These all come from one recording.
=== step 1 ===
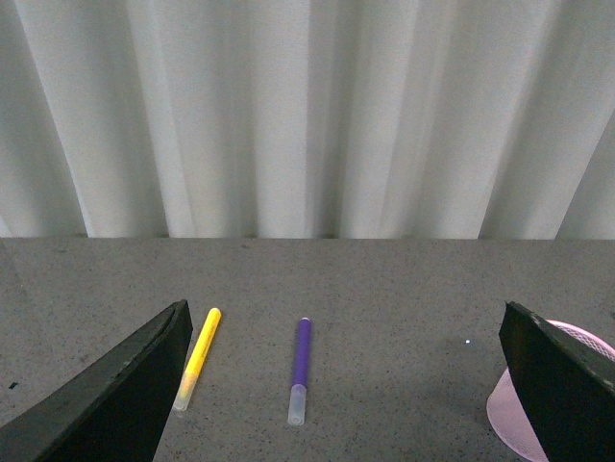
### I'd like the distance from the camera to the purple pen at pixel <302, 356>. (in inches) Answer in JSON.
{"answer_in": 16.5}

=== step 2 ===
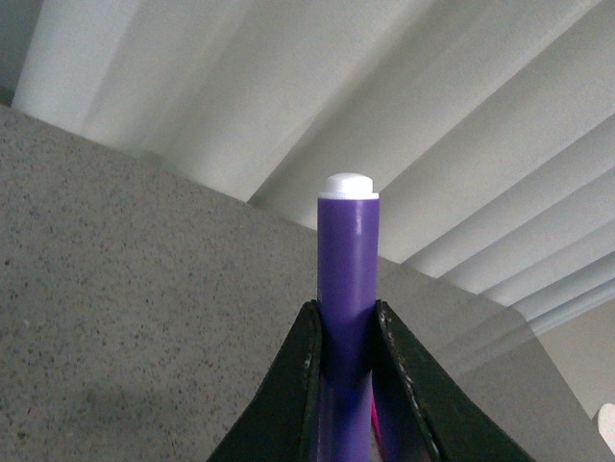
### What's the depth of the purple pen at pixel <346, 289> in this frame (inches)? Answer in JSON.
{"answer_in": 3.5}

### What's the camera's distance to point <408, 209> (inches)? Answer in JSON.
{"answer_in": 21.5}

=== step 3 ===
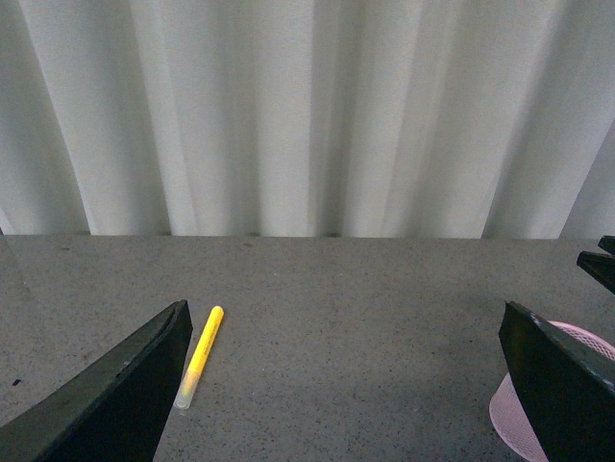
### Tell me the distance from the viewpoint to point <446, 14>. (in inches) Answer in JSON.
{"answer_in": 19.3}

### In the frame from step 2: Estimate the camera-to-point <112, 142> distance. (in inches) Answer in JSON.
{"answer_in": 14.1}

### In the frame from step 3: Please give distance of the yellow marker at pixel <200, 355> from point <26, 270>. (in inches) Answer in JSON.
{"answer_in": 12.6}

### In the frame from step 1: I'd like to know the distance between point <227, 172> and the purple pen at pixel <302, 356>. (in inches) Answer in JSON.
{"answer_in": 12.2}

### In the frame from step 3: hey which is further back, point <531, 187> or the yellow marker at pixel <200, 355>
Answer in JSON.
{"answer": "point <531, 187>"}

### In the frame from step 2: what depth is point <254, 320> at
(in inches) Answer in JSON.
{"answer_in": 13.2}

